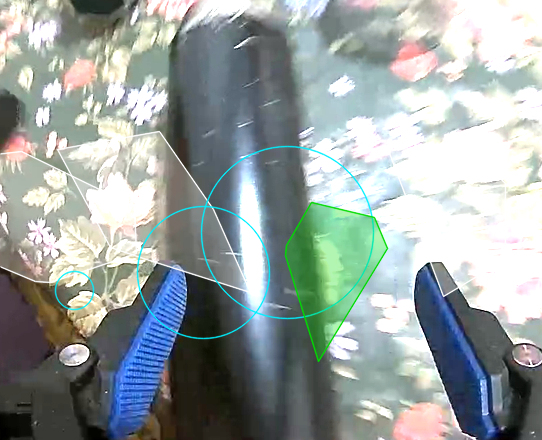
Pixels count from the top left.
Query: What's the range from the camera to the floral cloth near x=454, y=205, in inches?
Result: 8.1 in
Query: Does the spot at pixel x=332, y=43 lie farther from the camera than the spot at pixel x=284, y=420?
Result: yes
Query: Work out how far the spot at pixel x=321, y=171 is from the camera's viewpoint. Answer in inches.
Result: 8.4 in
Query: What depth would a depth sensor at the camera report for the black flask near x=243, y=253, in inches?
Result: 6.0 in
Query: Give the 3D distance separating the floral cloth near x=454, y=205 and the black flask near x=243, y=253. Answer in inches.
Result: 4.6 in
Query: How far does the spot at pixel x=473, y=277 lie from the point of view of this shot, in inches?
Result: 7.6 in
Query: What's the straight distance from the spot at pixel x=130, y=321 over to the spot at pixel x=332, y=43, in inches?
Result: 8.2 in
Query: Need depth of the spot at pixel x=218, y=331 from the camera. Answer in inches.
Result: 5.7 in
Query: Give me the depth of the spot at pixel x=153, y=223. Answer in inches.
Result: 8.2 in
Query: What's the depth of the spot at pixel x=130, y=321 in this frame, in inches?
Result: 3.7 in
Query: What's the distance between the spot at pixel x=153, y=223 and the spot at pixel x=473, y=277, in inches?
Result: 6.3 in
